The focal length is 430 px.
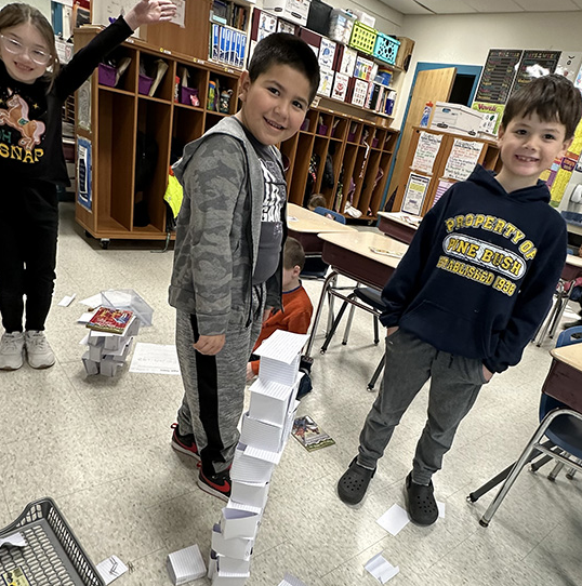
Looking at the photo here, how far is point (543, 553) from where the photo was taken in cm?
143

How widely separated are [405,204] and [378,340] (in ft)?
9.44

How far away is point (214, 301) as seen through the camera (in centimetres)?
106

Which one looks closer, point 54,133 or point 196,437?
point 196,437

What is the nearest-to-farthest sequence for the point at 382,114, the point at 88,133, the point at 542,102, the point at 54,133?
the point at 542,102
the point at 54,133
the point at 88,133
the point at 382,114

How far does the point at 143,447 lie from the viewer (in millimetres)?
1619

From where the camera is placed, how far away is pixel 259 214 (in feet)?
3.52

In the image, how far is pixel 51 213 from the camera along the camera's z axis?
5.76 feet

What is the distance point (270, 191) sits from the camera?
1.16 metres

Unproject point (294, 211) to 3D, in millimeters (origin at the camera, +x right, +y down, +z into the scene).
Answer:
(40, -567, 2952)

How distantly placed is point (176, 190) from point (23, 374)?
110 cm

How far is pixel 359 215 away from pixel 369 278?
3.27 meters

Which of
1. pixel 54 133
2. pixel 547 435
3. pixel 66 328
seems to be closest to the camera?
pixel 547 435

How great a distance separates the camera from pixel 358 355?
8.56ft

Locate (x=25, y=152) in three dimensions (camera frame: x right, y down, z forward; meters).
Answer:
(-0.93, -0.50, 1.60)

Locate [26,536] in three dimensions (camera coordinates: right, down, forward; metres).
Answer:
(-0.69, 0.64, 1.21)

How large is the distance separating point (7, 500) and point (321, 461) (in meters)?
1.02

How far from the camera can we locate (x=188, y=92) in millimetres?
3553

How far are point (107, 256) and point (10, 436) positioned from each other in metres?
1.98

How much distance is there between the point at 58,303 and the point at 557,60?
17.8 feet

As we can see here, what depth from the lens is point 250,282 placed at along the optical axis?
3.77 feet

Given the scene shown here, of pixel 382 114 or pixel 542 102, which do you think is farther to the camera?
pixel 382 114

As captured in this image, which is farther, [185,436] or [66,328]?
[66,328]
